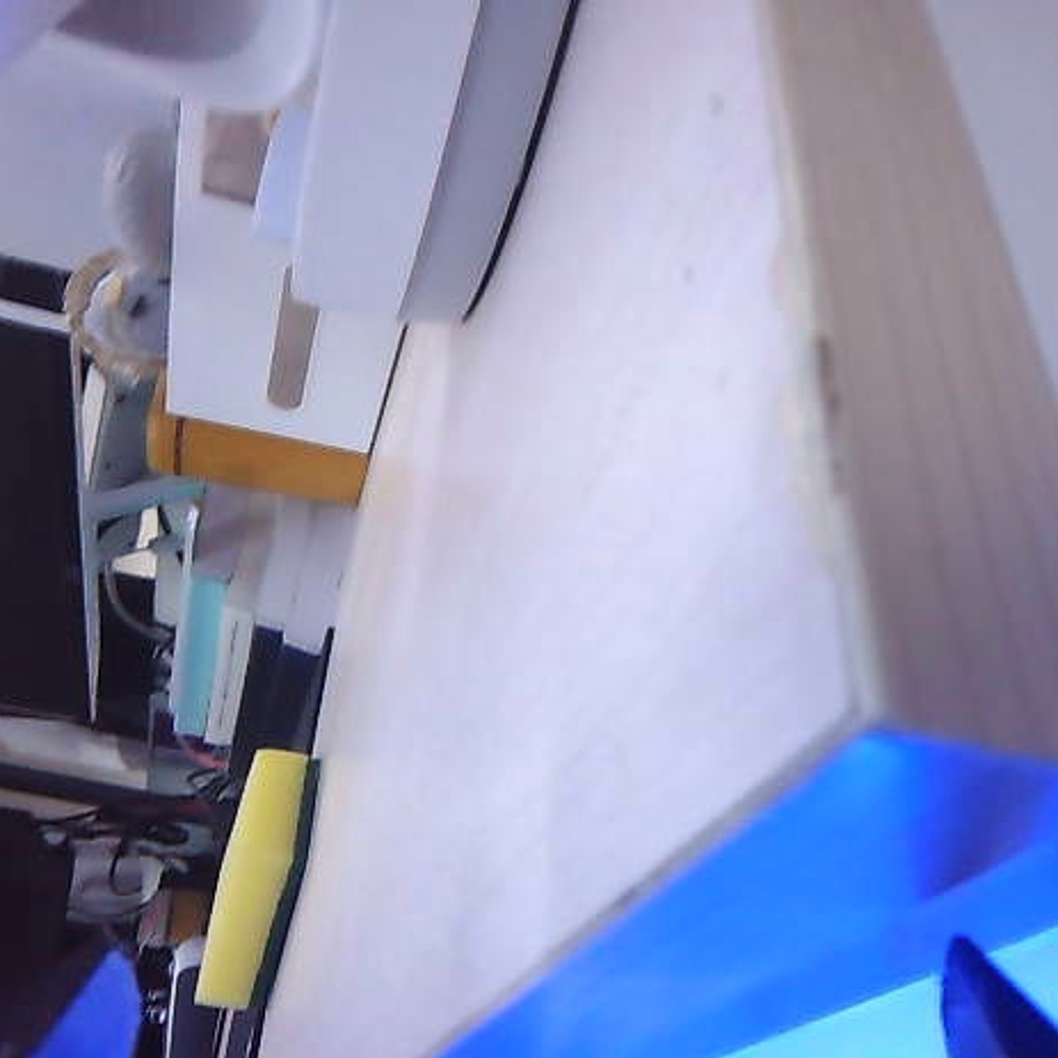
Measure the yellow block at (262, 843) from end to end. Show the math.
Real size ≈ 12.1 cm
Endpoints: (216, 1006), (289, 753)
Size in the image = √((289 − 216)² + (1006 − 753)²) = 263 px
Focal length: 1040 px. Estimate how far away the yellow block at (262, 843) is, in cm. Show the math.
Depth = focal length × real size ÷ size in the image = 1040 × 12.1 ÷ 263 = 47.8 cm
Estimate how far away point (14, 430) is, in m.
0.675
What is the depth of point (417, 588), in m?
0.290
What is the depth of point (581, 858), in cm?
10.7
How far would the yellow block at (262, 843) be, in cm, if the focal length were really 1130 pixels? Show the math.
Depth = focal length × real size ÷ size in the image = 1130 × 12.1 ÷ 263 = 52.0 cm
